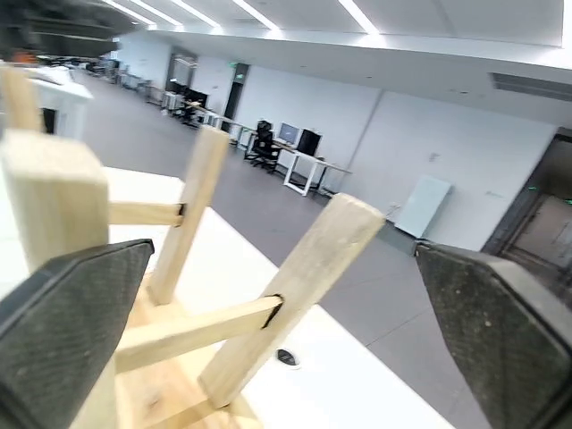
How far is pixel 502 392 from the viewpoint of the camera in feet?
0.188

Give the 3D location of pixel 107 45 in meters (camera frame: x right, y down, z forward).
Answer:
(-0.133, -0.139, 0.202)

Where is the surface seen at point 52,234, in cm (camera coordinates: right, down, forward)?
(-6.3, 0.1, 7.4)

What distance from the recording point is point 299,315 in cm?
19.8

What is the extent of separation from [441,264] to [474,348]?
0.023m

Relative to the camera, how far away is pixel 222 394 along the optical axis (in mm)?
237

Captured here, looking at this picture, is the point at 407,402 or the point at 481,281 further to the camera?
the point at 407,402

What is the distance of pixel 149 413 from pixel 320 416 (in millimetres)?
167

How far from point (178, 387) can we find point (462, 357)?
0.252 metres

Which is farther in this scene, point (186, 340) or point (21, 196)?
point (186, 340)

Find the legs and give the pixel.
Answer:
(295,285)

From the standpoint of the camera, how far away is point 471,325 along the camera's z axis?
0.221ft

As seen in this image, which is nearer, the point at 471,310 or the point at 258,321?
the point at 471,310

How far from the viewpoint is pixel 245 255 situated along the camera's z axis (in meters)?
0.547

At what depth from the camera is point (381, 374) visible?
37.8 centimetres

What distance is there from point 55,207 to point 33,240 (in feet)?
0.042

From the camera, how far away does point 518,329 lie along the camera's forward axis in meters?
0.054

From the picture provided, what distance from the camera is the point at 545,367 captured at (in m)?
0.048
